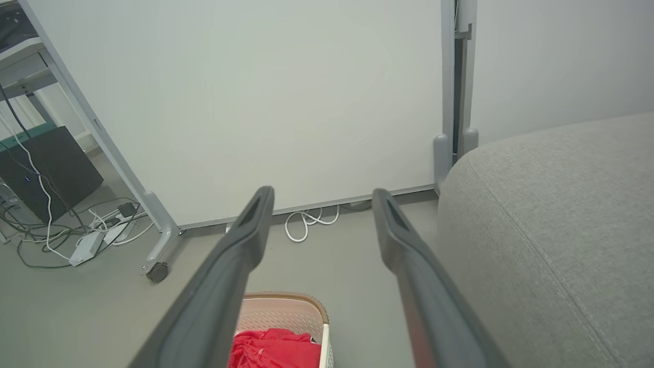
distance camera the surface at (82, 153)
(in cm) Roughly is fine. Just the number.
177
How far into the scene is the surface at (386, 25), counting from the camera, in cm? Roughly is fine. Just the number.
56
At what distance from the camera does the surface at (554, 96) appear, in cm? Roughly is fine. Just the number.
62
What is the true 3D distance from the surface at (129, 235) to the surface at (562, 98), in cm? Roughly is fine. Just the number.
164
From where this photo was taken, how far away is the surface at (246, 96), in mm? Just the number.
661
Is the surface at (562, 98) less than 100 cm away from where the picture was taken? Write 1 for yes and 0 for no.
1
